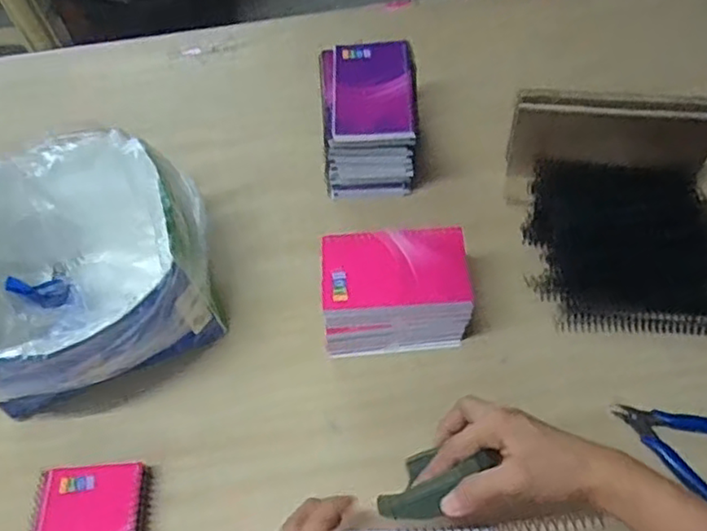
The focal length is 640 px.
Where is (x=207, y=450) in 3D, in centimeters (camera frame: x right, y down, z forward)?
(-13.2, 16.7, 57.6)

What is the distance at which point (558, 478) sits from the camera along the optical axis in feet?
1.381

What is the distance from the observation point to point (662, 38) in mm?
964

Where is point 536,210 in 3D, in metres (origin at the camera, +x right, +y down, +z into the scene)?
(0.196, -0.059, 0.688)

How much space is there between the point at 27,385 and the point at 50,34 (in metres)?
2.426

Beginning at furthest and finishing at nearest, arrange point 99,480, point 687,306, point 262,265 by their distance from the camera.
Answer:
point 262,265, point 687,306, point 99,480

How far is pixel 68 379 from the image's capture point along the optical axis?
21.38 inches

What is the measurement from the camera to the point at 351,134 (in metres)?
0.644

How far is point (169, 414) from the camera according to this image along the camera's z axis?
23.21 inches

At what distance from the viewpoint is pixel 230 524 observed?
0.552 m

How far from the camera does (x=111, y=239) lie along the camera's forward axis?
2.308 ft

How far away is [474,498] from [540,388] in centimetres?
21.1

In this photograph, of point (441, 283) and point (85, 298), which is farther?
point (85, 298)

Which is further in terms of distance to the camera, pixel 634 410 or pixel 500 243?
pixel 500 243

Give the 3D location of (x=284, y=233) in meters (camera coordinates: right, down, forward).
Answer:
(-0.078, -0.037, 0.727)

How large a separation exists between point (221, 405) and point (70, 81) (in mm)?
571

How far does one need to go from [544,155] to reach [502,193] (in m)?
0.061

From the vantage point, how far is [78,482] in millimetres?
559

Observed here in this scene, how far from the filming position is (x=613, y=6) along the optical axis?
38.26 inches

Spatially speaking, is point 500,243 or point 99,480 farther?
point 500,243

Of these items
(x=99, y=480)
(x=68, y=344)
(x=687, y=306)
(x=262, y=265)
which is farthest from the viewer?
(x=262, y=265)

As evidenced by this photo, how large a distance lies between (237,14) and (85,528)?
247.6cm

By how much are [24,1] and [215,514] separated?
251.2 cm
